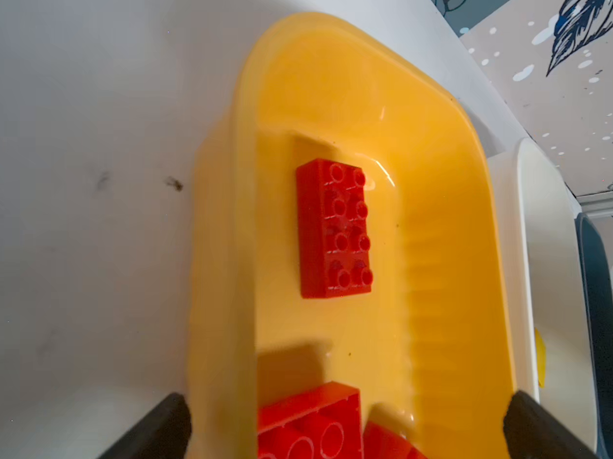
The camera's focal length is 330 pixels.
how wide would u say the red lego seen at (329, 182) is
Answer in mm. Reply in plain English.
That'd be about 36 millimeters.
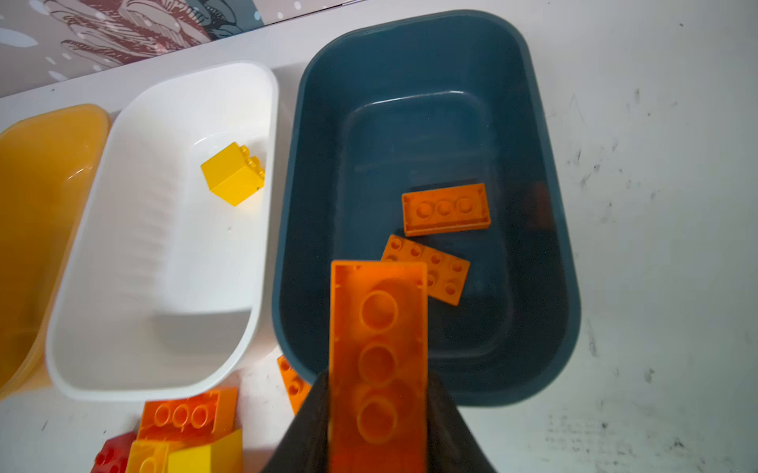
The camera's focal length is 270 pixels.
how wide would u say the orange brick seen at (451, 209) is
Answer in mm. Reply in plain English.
That'd be about 34 millimeters.
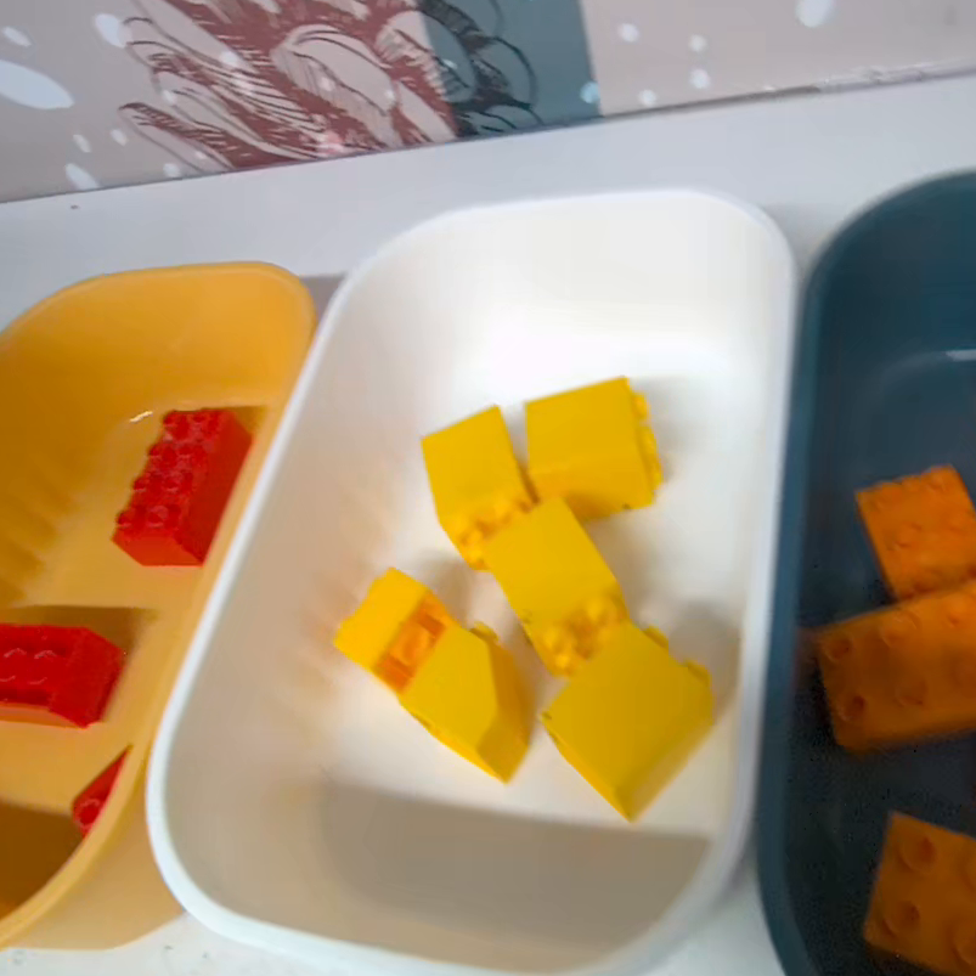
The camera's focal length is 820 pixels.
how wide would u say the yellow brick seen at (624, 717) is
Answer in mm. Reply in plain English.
That'd be about 39 millimeters.
